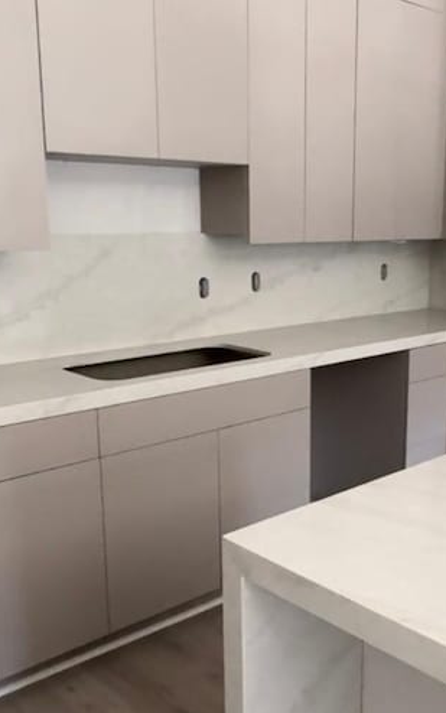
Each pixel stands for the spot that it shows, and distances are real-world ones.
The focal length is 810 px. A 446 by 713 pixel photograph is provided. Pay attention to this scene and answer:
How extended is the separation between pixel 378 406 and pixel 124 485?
56.9 inches

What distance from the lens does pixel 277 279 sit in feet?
11.4

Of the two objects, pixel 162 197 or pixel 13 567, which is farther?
pixel 162 197

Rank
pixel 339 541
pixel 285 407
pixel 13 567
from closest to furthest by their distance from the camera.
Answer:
pixel 339 541 < pixel 13 567 < pixel 285 407

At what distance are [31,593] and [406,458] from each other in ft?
5.67

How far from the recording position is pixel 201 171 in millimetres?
3159

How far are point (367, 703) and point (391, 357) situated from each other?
211 cm

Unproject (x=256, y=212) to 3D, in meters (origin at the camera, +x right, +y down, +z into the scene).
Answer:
(0.13, -0.51, 2.98)

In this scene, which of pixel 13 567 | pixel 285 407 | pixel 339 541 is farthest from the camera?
pixel 285 407

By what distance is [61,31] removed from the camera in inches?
94.8

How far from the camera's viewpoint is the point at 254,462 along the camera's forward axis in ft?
8.95

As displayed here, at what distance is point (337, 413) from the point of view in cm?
367

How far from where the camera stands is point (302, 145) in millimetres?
3097

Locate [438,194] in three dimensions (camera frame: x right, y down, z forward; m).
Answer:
(0.97, -0.72, 3.67)

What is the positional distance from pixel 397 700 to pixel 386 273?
9.35 ft

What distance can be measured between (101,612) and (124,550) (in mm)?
192

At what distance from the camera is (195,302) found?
3.20 m

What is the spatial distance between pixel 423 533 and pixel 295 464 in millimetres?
1748

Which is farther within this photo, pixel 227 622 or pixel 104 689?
pixel 104 689

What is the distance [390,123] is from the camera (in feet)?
11.2

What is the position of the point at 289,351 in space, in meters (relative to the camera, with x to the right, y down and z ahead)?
(0.24, -0.01, 2.91)

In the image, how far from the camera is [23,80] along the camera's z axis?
2338 mm
